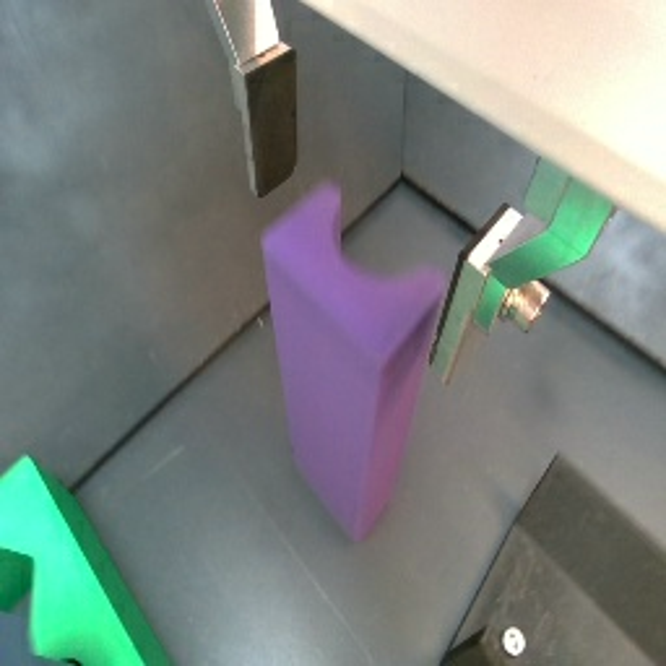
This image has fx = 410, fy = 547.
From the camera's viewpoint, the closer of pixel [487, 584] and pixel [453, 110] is pixel [487, 584].
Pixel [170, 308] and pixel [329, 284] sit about 18.1 cm from each other.
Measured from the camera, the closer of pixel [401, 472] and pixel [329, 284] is pixel [329, 284].
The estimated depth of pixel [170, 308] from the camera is 28.3 cm.
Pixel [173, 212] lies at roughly 28.2 cm from the camera.
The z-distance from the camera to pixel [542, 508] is 23.4 cm.
